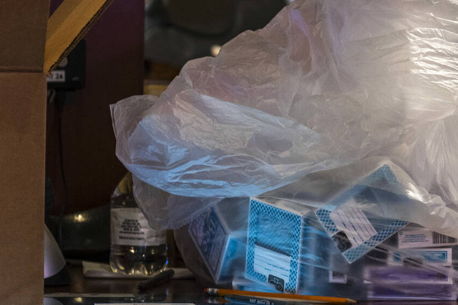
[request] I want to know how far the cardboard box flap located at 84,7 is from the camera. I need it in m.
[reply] 0.977 m
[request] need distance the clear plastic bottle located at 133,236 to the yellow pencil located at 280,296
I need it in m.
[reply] 0.246 m
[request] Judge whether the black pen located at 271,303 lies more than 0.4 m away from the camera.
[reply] yes
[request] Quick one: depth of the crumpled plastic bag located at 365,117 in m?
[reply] 0.969 m
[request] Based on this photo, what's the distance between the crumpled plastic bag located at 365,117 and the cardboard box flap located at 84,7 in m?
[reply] 0.288 m
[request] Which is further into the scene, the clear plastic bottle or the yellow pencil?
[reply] the clear plastic bottle
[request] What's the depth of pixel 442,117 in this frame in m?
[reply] 0.969 m
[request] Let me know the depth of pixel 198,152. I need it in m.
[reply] 0.988 m
